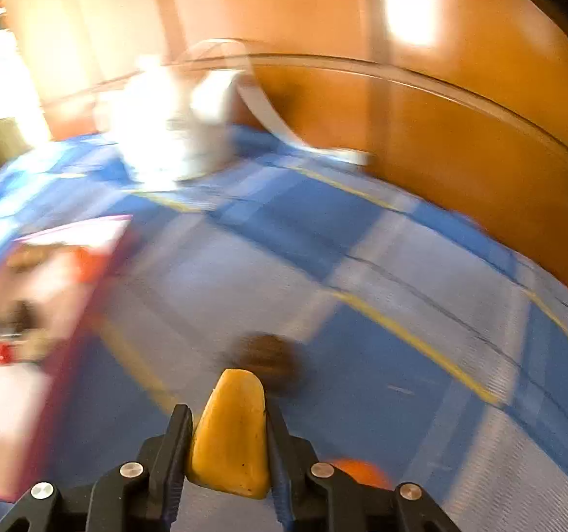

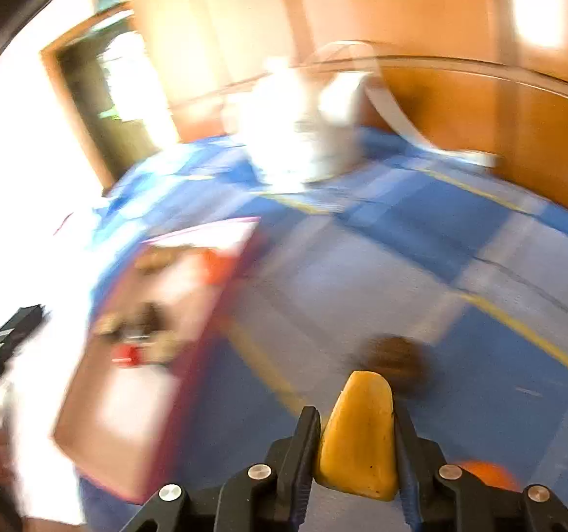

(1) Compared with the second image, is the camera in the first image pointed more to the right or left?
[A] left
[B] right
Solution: B
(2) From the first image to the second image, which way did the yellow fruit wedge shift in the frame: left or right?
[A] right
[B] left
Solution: A
